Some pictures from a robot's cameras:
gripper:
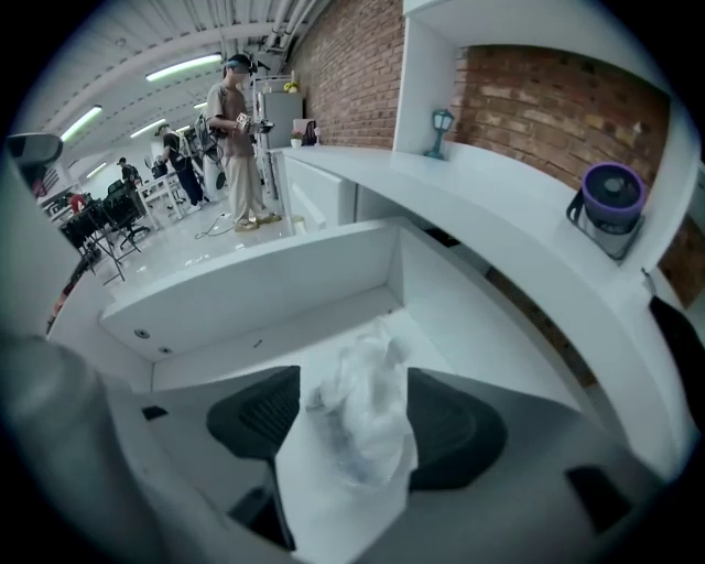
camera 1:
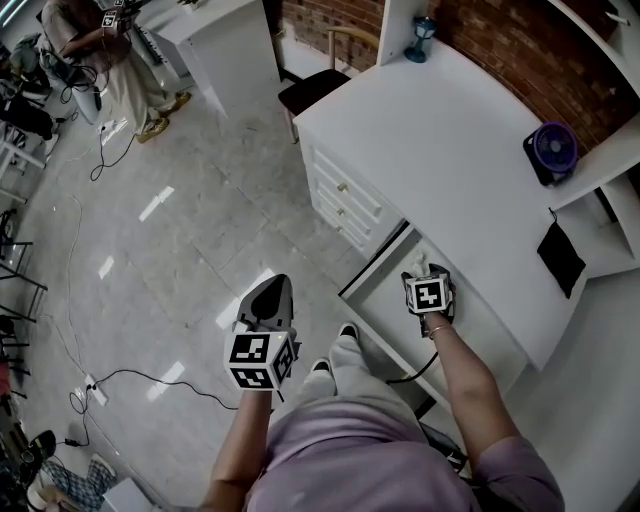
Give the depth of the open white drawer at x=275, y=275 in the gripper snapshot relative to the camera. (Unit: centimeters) 12 centimetres
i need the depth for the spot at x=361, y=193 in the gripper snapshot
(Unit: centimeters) 13 centimetres
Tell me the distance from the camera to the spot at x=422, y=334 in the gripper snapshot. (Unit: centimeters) 15 centimetres
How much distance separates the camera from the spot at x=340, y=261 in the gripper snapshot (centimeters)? 14 centimetres
